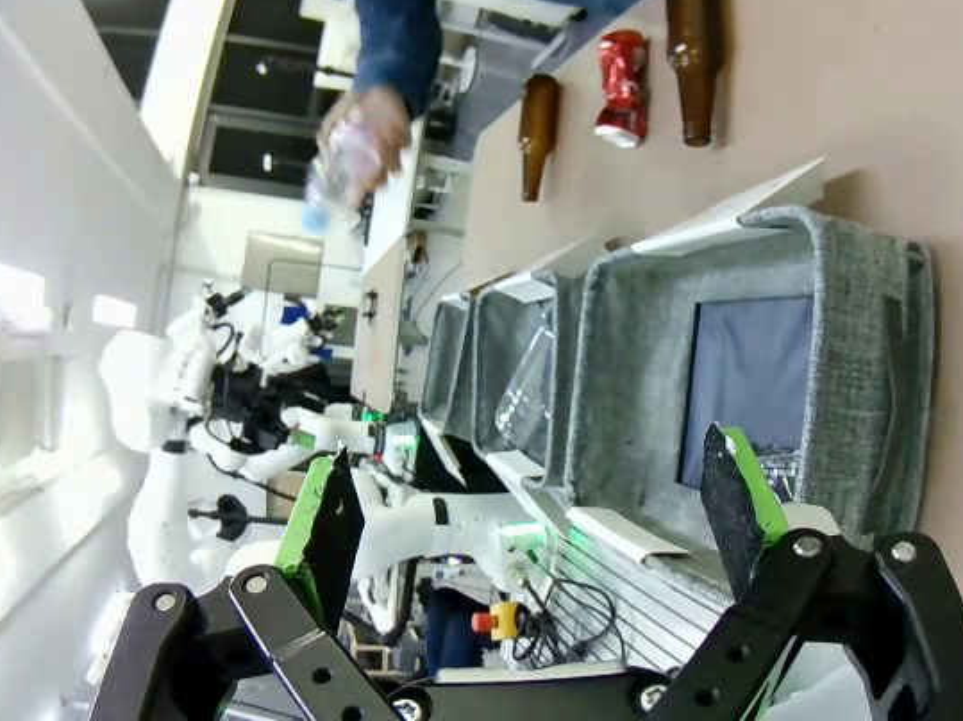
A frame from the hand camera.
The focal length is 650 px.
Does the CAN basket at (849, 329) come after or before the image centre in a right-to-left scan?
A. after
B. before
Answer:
B. before
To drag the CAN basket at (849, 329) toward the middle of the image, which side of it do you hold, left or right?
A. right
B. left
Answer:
B. left
